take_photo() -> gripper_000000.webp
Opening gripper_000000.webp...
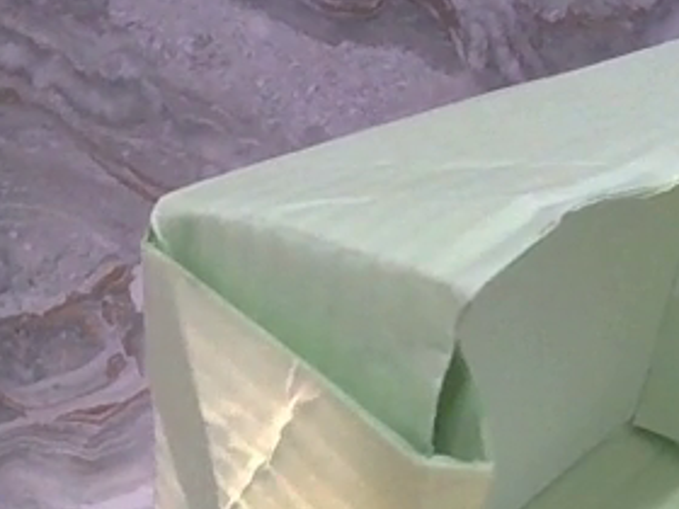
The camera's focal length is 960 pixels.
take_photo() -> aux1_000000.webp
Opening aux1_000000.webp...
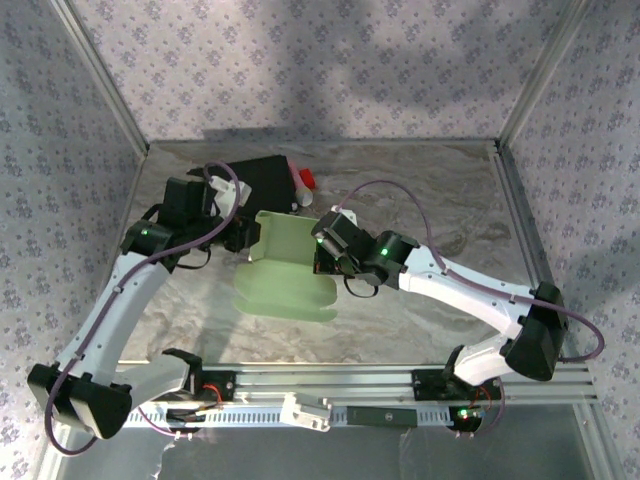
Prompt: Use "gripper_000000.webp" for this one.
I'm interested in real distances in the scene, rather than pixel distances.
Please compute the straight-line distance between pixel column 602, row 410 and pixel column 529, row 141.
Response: They're about 127 millimeters apart.

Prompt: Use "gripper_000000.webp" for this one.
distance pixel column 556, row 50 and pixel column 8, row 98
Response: They're about 266 millimeters apart.

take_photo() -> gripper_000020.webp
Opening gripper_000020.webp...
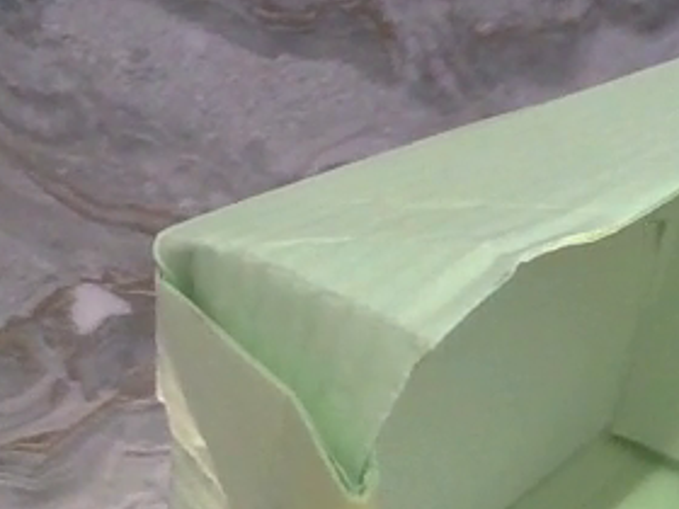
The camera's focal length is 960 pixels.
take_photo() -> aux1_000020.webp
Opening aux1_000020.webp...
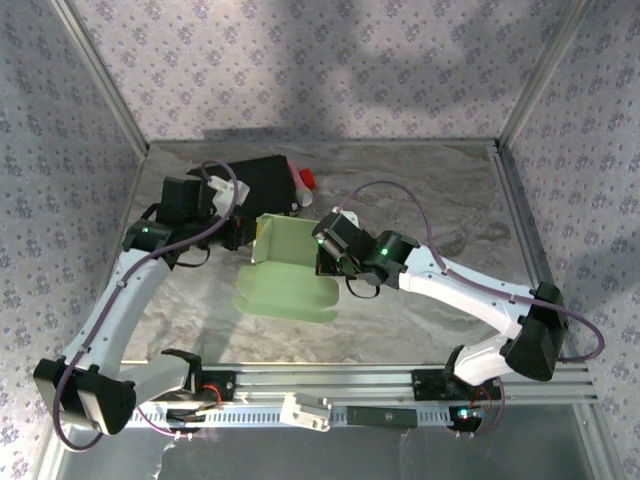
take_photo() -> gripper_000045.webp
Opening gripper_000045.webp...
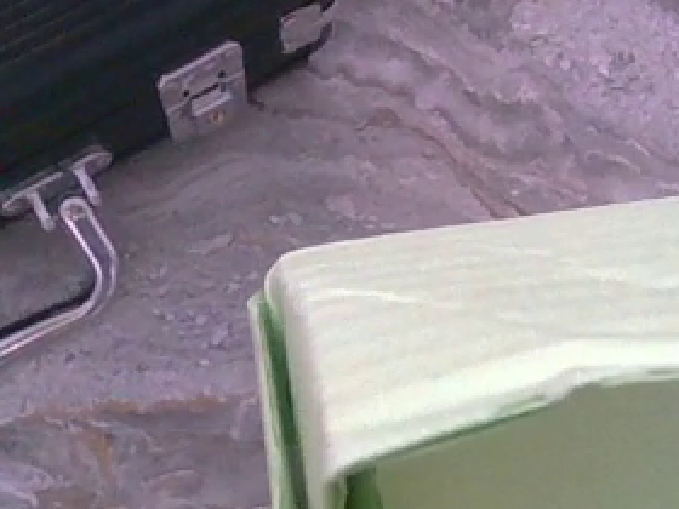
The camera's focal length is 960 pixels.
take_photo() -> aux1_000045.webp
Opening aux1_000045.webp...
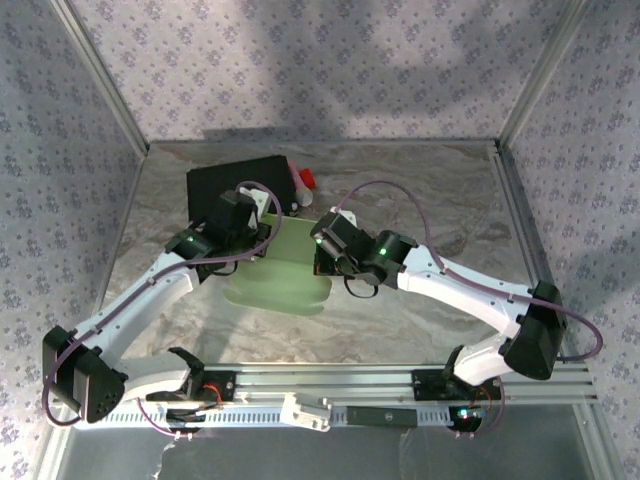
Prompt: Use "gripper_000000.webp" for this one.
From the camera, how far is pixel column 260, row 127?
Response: The depth is 396 millimeters.

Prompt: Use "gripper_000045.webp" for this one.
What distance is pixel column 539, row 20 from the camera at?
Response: Close to 332 millimeters.

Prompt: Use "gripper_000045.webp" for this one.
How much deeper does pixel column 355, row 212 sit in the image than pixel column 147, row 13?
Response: Approximately 53 millimeters.

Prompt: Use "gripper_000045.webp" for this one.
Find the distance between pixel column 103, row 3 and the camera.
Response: Approximately 254 millimeters.

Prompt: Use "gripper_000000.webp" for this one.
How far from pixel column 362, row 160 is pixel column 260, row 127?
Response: About 301 millimeters apart.

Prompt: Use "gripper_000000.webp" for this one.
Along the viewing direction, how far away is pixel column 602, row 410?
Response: Around 216 millimeters.

